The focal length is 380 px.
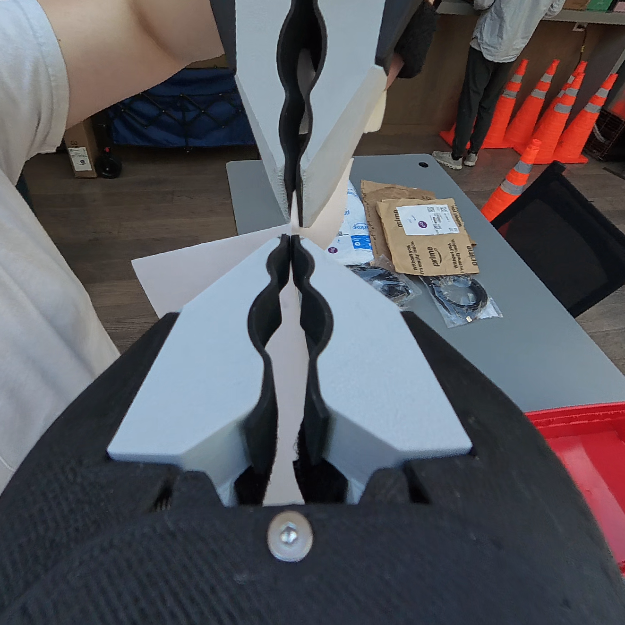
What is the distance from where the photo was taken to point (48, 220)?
2.132 metres

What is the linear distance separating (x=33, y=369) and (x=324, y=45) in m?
0.356

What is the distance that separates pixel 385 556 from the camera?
0.053 meters

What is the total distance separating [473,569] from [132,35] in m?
0.429

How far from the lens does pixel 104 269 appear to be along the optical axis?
1965 mm

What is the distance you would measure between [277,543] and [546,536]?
38 mm

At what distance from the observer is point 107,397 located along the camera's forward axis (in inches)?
2.93

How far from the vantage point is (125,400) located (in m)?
0.074

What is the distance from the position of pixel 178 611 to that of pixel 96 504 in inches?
0.86

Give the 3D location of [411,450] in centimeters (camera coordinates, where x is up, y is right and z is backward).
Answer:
(-2.3, 1.6, -6.8)

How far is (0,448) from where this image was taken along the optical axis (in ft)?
0.984

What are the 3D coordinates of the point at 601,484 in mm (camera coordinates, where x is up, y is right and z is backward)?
(-285, 489, -715)

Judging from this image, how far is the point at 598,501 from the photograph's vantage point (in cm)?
69.6

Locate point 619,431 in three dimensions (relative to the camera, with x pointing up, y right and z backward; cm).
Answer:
(-21.1, 56.6, -76.9)

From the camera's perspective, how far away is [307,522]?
56mm

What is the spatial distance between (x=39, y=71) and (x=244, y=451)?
393 mm

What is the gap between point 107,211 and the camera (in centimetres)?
224.6
